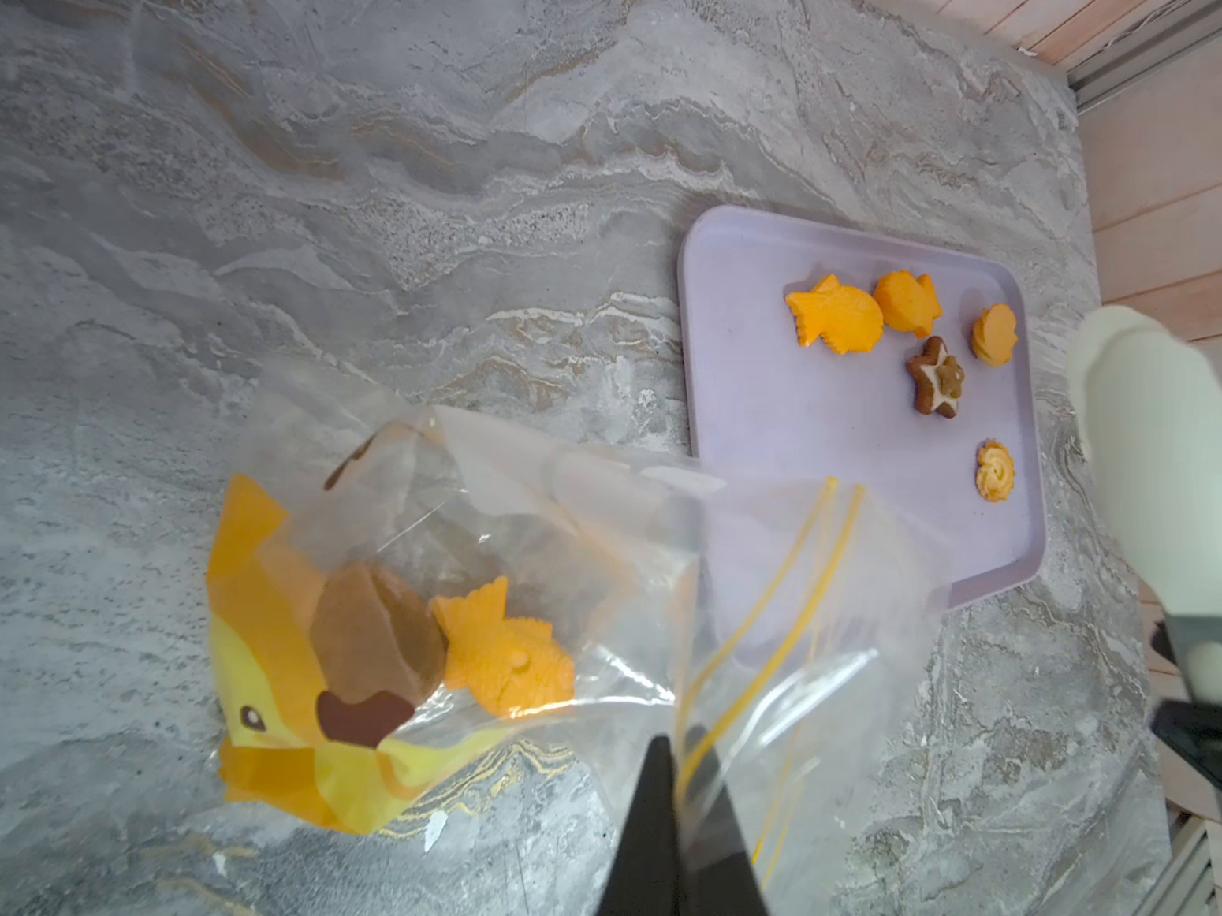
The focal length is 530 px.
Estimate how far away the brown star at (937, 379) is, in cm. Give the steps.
True size ≈ 4.9 cm
Edges: (929, 338), (944, 416)
Size in the image = √((944 - 929)² + (416 - 338)²) = 79 px
Depth = focal length × true size / size in the image = 530 × 4.9 / 79 = 32.9 cm
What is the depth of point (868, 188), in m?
0.337
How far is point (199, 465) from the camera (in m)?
0.166
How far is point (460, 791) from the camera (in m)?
0.198
